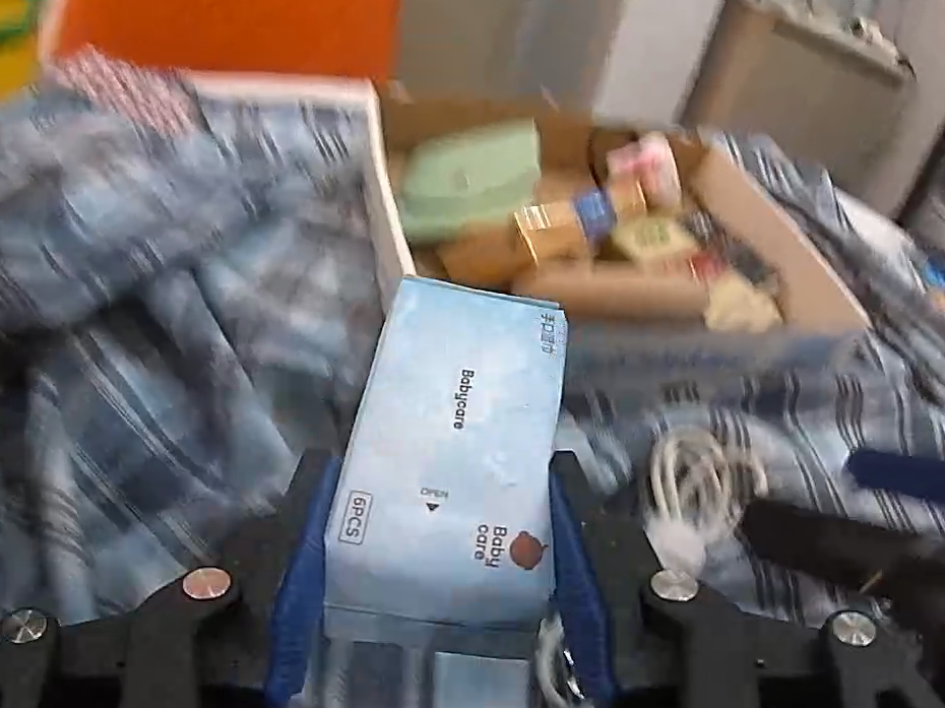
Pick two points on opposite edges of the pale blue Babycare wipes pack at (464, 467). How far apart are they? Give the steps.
True size: about 3.7 cm
Edge pixels: (346, 454), (546, 477)
Apparent size = sqrt((546 - 346)^2 + (477 - 454)^2) = 201 px
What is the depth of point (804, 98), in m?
1.362
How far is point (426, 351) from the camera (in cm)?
13.0
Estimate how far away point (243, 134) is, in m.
0.341
